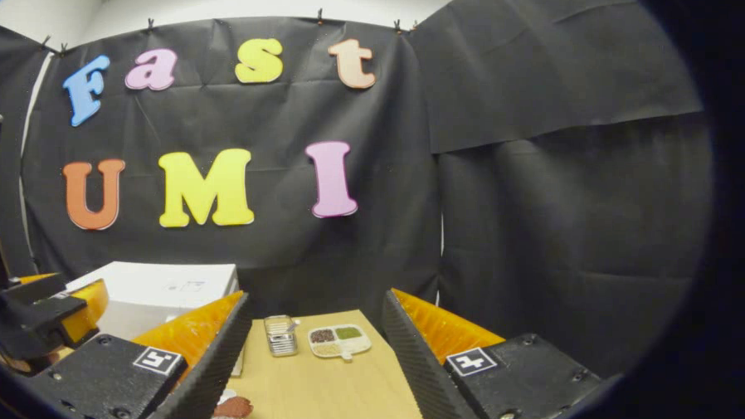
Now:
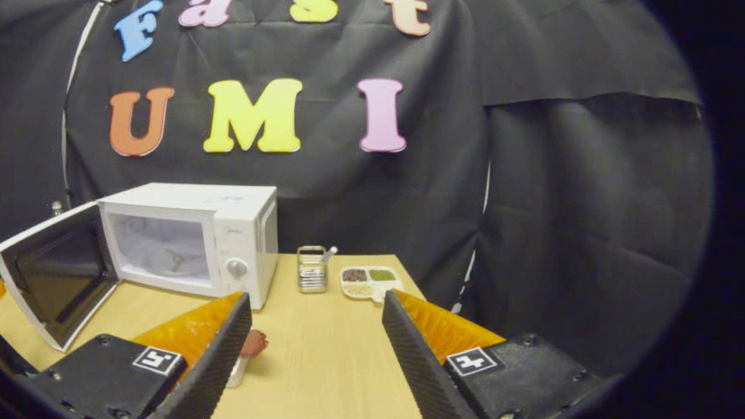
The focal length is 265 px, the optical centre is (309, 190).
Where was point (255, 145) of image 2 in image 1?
[210, 219]
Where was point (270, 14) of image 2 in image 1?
[216, 75]
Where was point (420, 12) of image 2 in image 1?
[364, 62]
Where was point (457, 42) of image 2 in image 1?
[403, 89]
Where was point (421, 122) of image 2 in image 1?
[371, 179]
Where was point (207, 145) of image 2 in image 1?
[163, 220]
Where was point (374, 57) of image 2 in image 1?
[321, 117]
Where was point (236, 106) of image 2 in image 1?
[187, 180]
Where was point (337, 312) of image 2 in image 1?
[311, 371]
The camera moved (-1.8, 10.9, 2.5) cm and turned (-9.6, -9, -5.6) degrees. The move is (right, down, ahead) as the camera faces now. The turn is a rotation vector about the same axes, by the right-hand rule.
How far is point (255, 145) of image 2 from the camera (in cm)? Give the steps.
In image 1: (210, 219)
Lens distortion: too large to triangulate
Depth by eye ≈ 92.6 cm
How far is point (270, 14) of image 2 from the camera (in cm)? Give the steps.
In image 1: (216, 75)
Lens distortion: too large to triangulate
Depth by eye ≈ 84.4 cm
